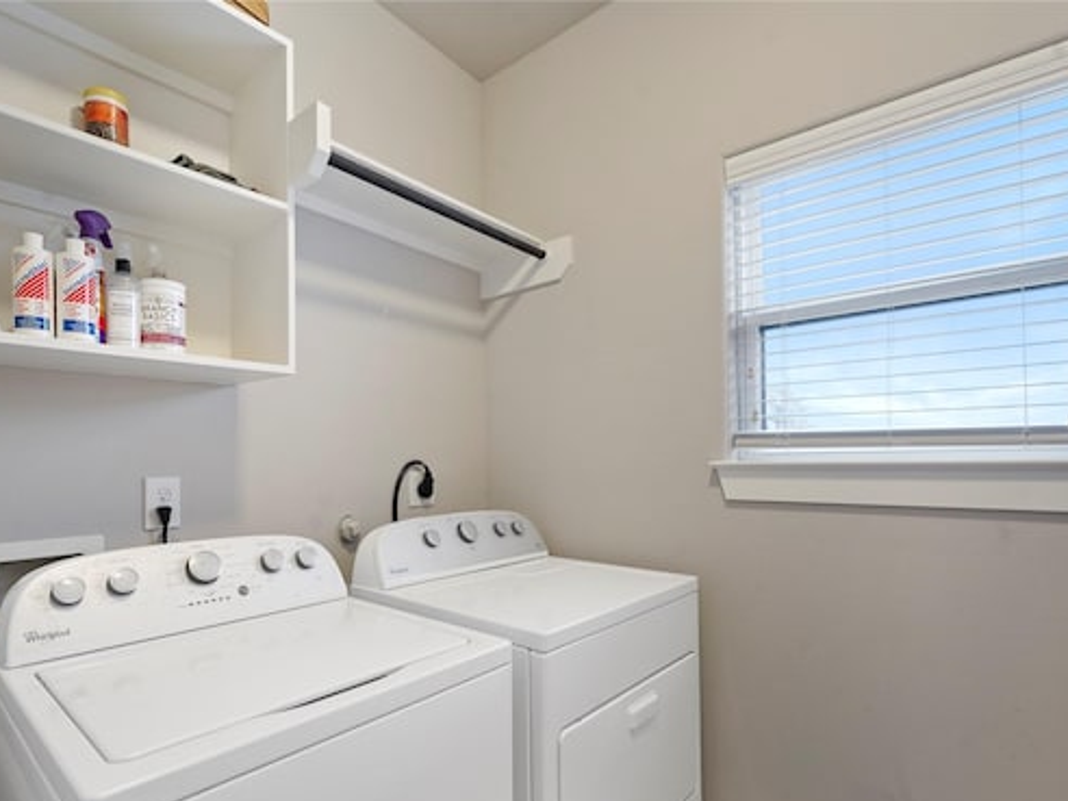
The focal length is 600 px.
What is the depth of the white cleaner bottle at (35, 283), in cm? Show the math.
Edge pixels: (32, 231), (32, 334)
Physical size ≈ 17.8 cm
Apparent size = 334 - 231 = 103 px
Depth = focal length · physical size / apparent size = 600 · 17.8 / 103 = 103.7 cm
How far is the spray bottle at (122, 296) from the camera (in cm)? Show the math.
Edge pixels: (123, 244), (123, 347)
Physical size ≈ 19.6 cm
Apparent size = 347 - 244 = 103 px
Depth = focal length · physical size / apparent size = 600 · 19.6 / 103 = 114.2 cm
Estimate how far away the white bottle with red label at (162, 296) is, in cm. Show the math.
Edge pixels: (157, 245), (156, 349)
Physical size ≈ 20.3 cm
Apparent size = √((157 - 156)² + (349 - 245)²) = 104 px
Depth = focal length · physical size / apparent size = 600 · 20.3 / 104 = 117.1 cm
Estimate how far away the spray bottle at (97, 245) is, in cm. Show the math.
Edge pixels: (77, 209), (106, 342)
Physical size ≈ 26.5 cm
Apparent size = √((106 - 77)² + (342 - 209)²) = 136 px
Depth = focal length · physical size / apparent size = 600 · 26.5 / 136 = 116.9 cm
